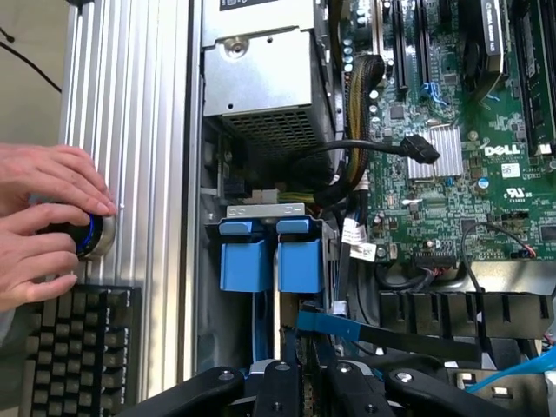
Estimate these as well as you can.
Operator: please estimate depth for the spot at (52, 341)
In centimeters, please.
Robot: Around 35.7 centimetres
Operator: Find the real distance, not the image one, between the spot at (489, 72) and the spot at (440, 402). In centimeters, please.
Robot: Around 23.9 centimetres
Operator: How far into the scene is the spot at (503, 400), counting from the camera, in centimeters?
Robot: Around 19.8 centimetres
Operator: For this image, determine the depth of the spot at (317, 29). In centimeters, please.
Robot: Around 20.0 centimetres
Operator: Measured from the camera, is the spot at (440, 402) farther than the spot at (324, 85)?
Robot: No
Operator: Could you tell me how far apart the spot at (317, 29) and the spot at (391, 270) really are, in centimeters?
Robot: Around 20.6 centimetres
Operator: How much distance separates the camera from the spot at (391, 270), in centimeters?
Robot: Around 30.4 centimetres
